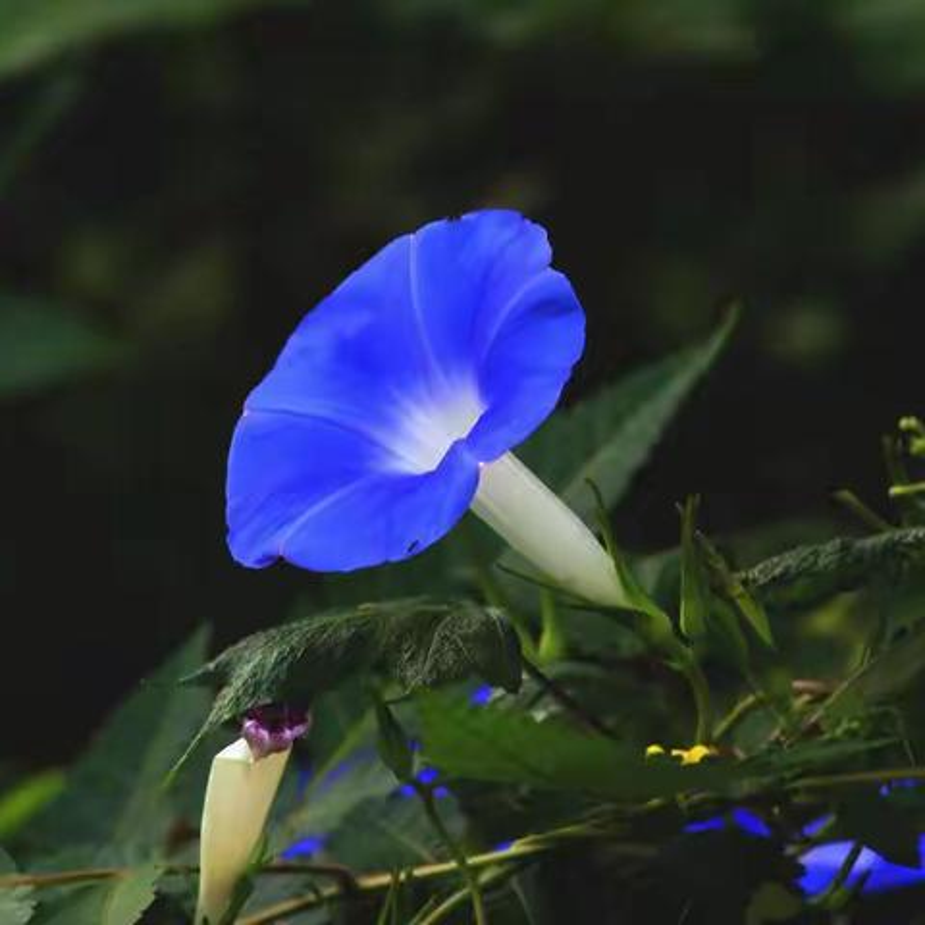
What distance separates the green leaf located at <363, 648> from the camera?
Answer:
52 cm
